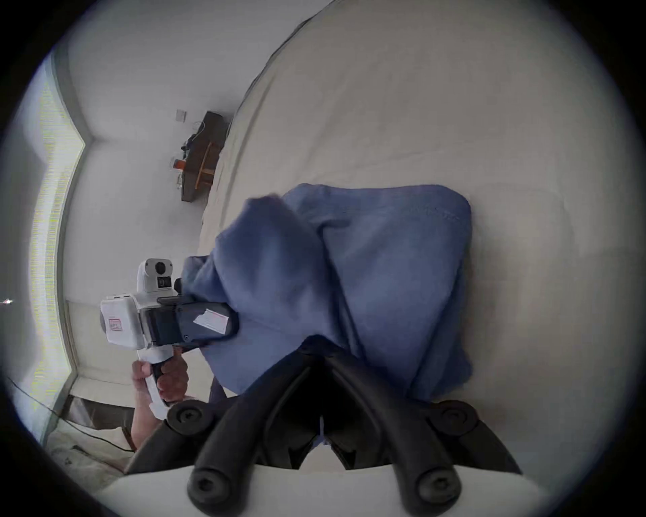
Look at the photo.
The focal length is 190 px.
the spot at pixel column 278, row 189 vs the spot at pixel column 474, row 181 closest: the spot at pixel column 474, row 181
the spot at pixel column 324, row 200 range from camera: 13 centimetres
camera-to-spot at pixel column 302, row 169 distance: 17 centimetres
